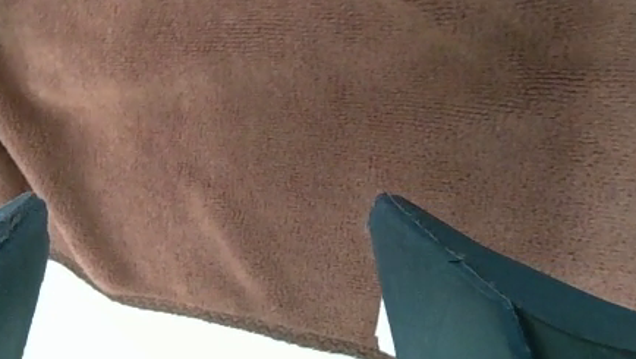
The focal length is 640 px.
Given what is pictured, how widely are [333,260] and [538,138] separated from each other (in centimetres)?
7.1

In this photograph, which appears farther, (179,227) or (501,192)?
(179,227)

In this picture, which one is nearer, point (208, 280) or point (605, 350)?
point (605, 350)

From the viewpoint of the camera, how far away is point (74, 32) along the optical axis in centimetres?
21.8

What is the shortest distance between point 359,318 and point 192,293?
6.2cm

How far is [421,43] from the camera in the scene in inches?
6.91

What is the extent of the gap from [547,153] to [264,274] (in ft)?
0.314

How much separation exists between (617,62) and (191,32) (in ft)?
0.397

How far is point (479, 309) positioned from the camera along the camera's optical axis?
0.095m

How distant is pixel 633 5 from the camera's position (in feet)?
0.512

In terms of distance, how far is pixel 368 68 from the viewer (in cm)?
18.3

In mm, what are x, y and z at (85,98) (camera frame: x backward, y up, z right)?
(-224, 30, -86)

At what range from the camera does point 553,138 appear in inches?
6.74

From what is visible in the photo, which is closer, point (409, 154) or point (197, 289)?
point (409, 154)

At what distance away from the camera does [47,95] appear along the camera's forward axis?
22.9 cm

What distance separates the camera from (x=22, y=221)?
123mm

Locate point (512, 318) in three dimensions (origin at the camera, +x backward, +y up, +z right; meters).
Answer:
(-0.086, -0.017, 0.024)

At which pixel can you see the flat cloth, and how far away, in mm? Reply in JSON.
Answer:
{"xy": [312, 41], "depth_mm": 186}
